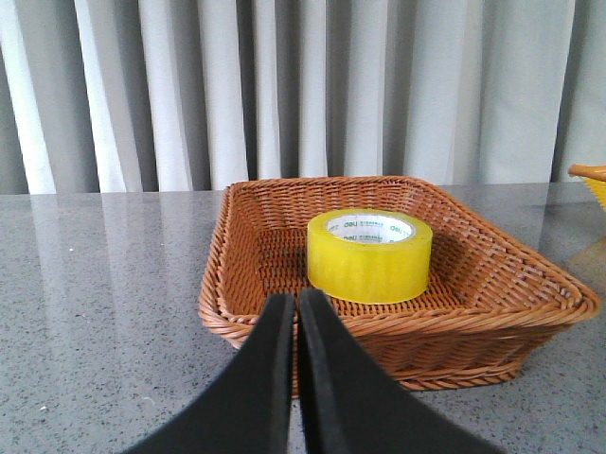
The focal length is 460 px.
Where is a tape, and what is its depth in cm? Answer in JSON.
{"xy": [366, 254], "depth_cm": 37.0}
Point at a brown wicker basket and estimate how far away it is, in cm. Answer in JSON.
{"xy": [434, 335], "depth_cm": 25.7}
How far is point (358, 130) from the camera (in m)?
0.754
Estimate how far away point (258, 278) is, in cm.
42.6
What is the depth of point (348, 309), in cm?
37.6
